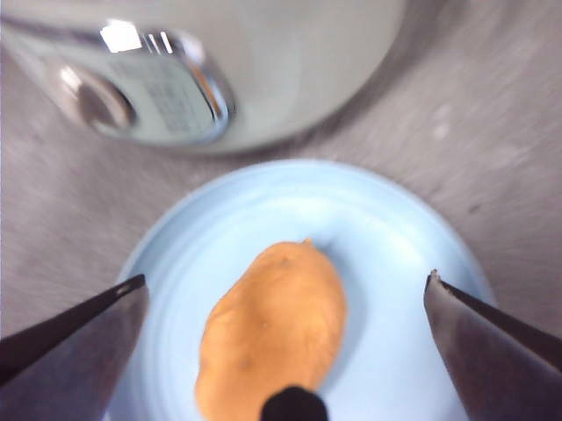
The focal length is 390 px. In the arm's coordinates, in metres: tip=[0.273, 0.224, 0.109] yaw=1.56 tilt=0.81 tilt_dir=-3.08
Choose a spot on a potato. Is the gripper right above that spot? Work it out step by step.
Potato: at (274, 332)
Spot straight below the gripper: (294, 309)
Offset right in the image ≈ -0.009 m
Offset up in the image ≈ -0.009 m
Image right, in the arm's axes = (cos(yaw), sin(yaw)) = (cos(1.56), sin(1.56)) = (0.011, 1.000)
Image up, in the arm's axes = (-sin(yaw), cos(yaw)) = (-1.000, 0.011)
Move = offset right · image right + offset up · image up = -0.009 · (0.011, 1.000) + (-0.009) · (-1.000, 0.011) = (0.009, -0.009) m
Goal = tip + move = (0.273, 0.224) + (0.009, -0.009) = (0.282, 0.215) m
Length of the move = √(0.009² + (-0.009)²) = 0.013 m
Lined up (within 0.02 m)? 0.013 < 0.02, so yes
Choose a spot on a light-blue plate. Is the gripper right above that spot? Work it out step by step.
Light-blue plate: at (383, 239)
Spot straight below the gripper: (294, 309)
Offset right in the image ≈ 0.050 m
Offset up in the image ≈ 0.051 m
Image right, in the arm's axes = (cos(yaw), sin(yaw)) = (cos(1.56), sin(1.56)) = (0.011, 1.000)
Image up, in the arm's axes = (-sin(yaw), cos(yaw)) = (-1.000, 0.011)
Move = offset right · image right + offset up · image up = 0.050 · (0.011, 1.000) + 0.051 · (-1.000, 0.011) = (-0.050, 0.051) m
Goal = tip + move = (0.273, 0.224) + (-0.050, 0.051) = (0.223, 0.275) m
Length of the move = √((-0.050)² + 0.051²) = 0.071 m
Lined up (within 0.02 m)? 0.071 ≥ 0.02, so no
